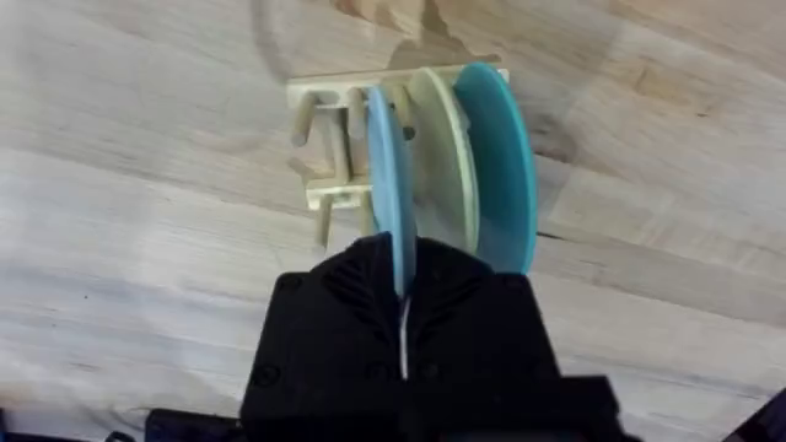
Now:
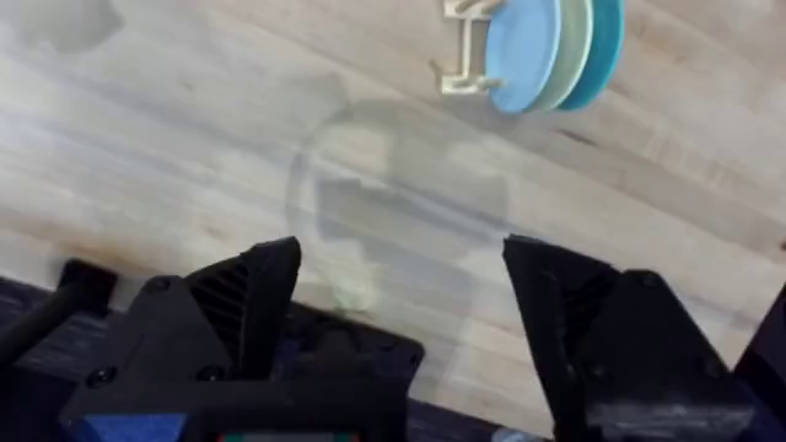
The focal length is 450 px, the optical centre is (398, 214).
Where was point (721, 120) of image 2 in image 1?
[766, 188]
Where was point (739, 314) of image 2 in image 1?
[752, 387]
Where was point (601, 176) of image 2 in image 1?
[568, 271]
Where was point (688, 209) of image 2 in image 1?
[695, 294]
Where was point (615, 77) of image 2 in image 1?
[593, 151]
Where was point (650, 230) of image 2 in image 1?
[637, 320]
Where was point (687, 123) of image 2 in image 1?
[708, 197]
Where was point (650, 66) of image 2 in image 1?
[653, 129]
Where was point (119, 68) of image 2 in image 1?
out of view
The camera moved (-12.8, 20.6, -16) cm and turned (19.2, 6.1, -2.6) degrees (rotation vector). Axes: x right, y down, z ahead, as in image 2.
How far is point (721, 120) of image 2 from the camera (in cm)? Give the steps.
Match in image 1: (766, 188)
Lens distortion: small
Corrected for the turn = (766, 188) rotated by (-19.2, -6.1, 2.6) degrees = (703, 354)
Shift in y = 354 - 120 = 234 px
Pixels from centre = 354 - 214 = 140 px
Depth = (focal length * move down - pixels from centre * move ahead) / shift = (450 * 20.6 - 140 * (-16)) / 234 = (9270 - (-2240)) / 234 = 11510 / 234 = 49.2 cm
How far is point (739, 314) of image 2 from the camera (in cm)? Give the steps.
Match in image 1: (752, 387)
Lens distortion: small
Corrected for the turn = (752, 387) rotated by (-19.2, -6.1, 2.6) degrees = (732, 588)
Shift in y = 588 - 314 = 274 px
Pixels from centre = 588 - 214 = 374 px
Depth = (focal length * move down - pixels from centre * move ahead) / shift = (450 * 20.6 - 374 * (-16)) / 274 = (9270 - (-5984)) / 274 = 15254 / 274 = 55.7 cm
